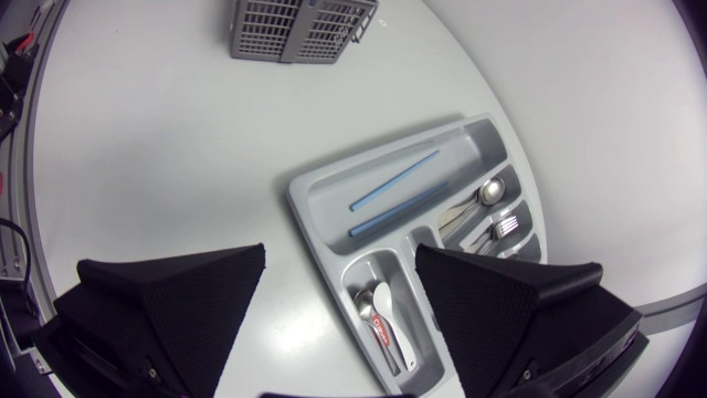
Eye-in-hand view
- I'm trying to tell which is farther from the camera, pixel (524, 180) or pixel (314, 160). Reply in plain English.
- I think pixel (524, 180).
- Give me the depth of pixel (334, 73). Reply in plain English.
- 0.318 m, roughly.
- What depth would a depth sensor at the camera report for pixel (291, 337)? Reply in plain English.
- I'd estimate 0.204 m.
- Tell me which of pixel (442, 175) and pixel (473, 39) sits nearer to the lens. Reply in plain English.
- That would be pixel (442, 175).
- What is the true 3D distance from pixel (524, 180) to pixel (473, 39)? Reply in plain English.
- It's about 0.388 m.
